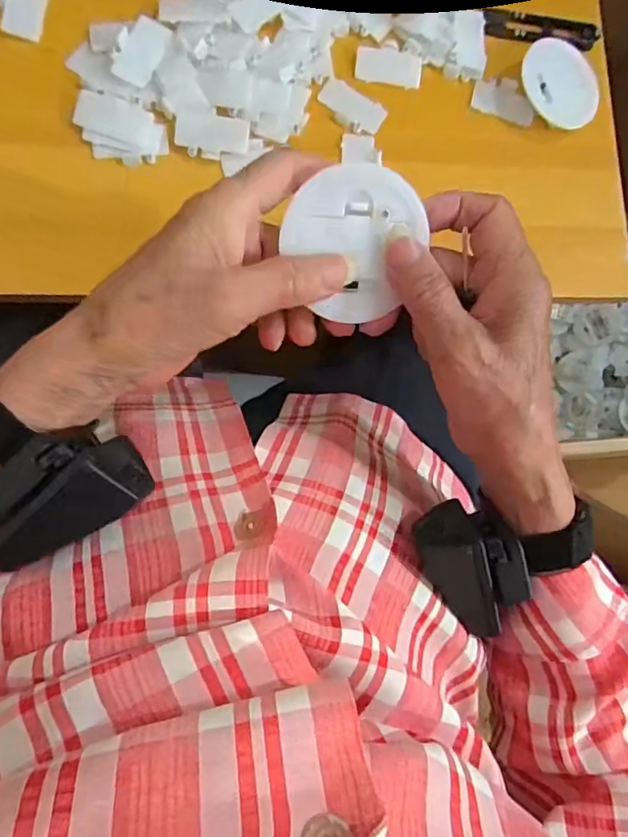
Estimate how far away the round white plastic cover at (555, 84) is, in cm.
38.0
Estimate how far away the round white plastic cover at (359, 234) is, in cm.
23.7
